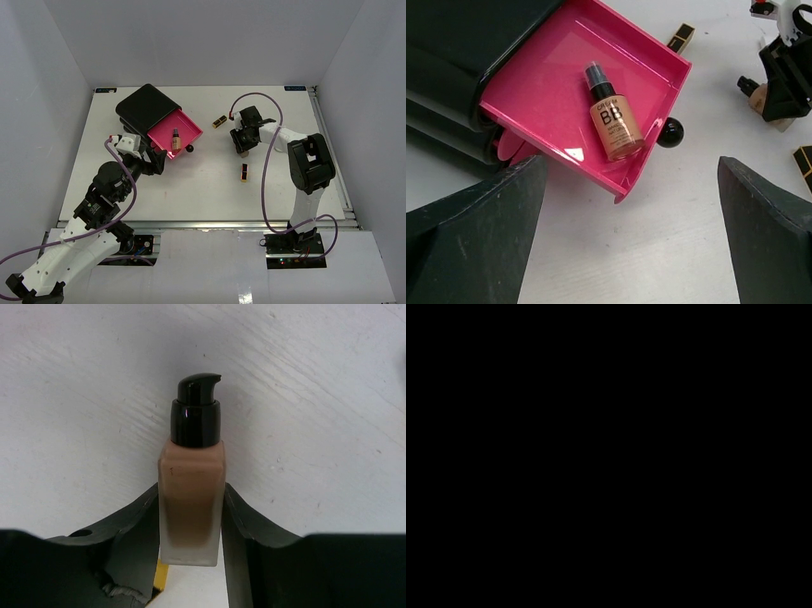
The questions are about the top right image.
Q1. Which way is the pink drawer near (552, 79), left or right of the gripper jaws?
A1. Left.

Q2. How far does the arm still need to advance before the fingertips are even with the pink drawer near (552, 79)?
A2. Approximately 0.170 meters.

